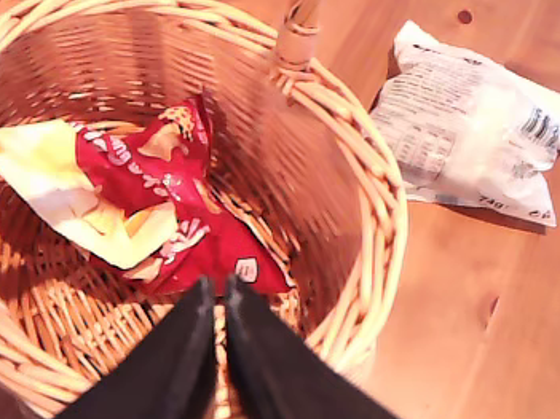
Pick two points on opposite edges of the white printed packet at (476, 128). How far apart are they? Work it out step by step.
Real size ≈ 8.5 cm
Endpoints: (449, 204), (499, 64)
Size in pixels = √((499 − 449)² + (204 − 64)²) = 149 px
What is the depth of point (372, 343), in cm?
25.8
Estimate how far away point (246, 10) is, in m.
0.471
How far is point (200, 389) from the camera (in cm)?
10.6
